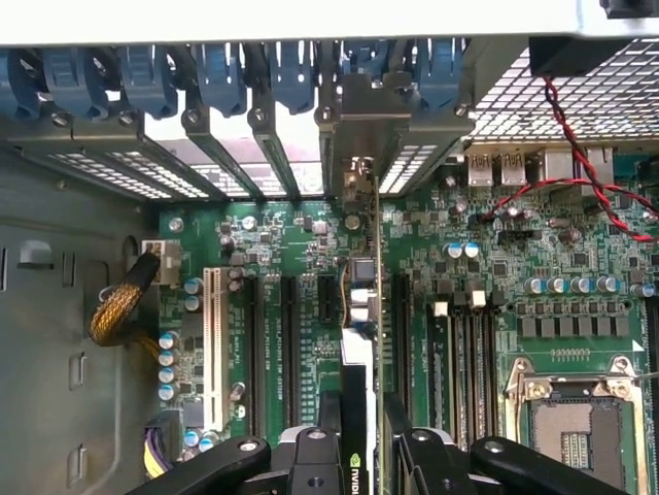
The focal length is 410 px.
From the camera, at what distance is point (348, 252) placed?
0.230 meters

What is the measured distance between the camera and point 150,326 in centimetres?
22.5

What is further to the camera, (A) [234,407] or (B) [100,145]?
(A) [234,407]

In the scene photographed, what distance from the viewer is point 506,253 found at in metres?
0.229

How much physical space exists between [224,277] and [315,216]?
0.061m

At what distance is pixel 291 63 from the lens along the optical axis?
0.346ft

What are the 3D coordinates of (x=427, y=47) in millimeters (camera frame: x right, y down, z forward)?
(26, -54, 106)

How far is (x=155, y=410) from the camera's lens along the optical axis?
22.3 cm

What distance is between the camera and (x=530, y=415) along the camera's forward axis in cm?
22.2

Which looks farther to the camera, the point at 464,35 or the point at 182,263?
the point at 182,263

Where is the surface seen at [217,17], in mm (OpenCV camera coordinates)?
(-23, -48, 82)

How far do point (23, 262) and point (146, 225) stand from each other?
3.66 inches

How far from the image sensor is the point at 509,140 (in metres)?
0.196

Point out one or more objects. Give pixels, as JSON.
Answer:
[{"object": "gpu", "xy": [360, 310]}]

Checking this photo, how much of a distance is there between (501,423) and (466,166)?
14.2 cm

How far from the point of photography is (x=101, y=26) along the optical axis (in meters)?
0.082

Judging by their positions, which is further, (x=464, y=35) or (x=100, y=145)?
(x=100, y=145)

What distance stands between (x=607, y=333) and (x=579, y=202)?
7.4 cm
